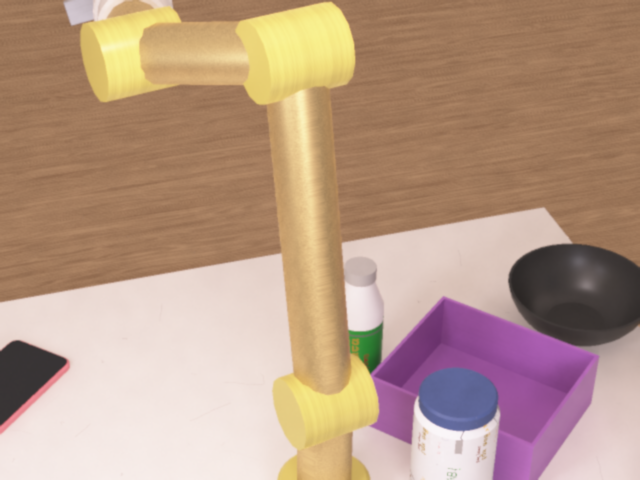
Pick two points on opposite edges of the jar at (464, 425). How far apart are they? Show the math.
Real size: about 7.0 cm
Edges: (413, 422), (497, 428)
Size in pixels = sqrt((497 - 413)^2 + (428 - 422)^2) = 84 px
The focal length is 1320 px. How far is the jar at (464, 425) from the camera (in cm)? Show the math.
Distance from the camera = focal length * real size / size in pixels = 1320 * 7.0 / 84 = 110.0 cm
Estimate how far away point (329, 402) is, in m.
1.07
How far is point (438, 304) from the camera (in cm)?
131.3
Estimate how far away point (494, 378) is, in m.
1.31
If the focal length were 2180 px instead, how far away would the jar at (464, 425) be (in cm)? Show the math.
Distance from the camera = focal length * real size / size in pixels = 2180 * 7.0 / 84 = 181.7 cm
